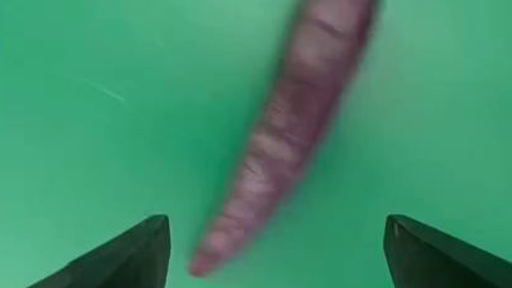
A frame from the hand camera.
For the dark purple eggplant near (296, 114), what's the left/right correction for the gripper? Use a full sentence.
In the left-right direction, the dark purple eggplant near (296, 114) is displaced from the claw by 1.3 centimetres to the right.
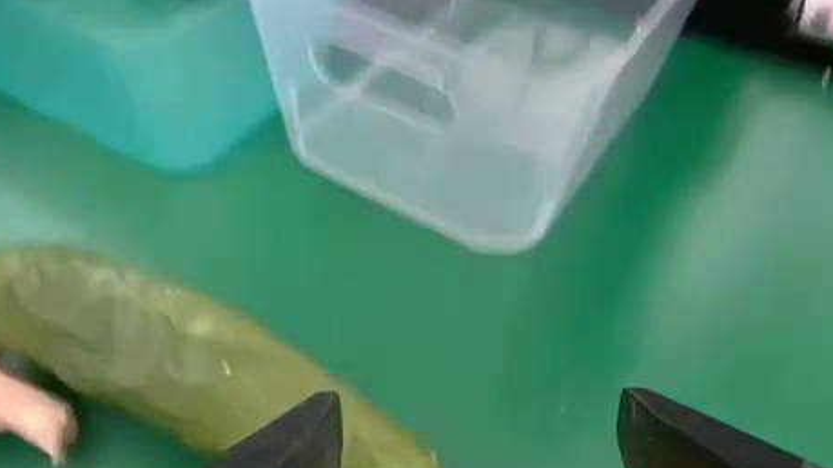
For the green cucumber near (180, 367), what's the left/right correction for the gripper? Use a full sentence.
In the left-right direction, the green cucumber near (180, 367) is displaced from the claw by 7.8 centimetres to the left.
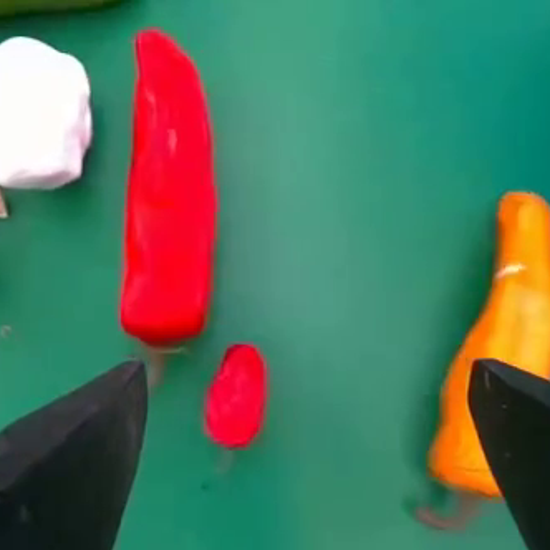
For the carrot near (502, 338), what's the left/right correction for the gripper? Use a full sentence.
In the left-right direction, the carrot near (502, 338) is displaced from the claw by 8.3 centimetres to the right.
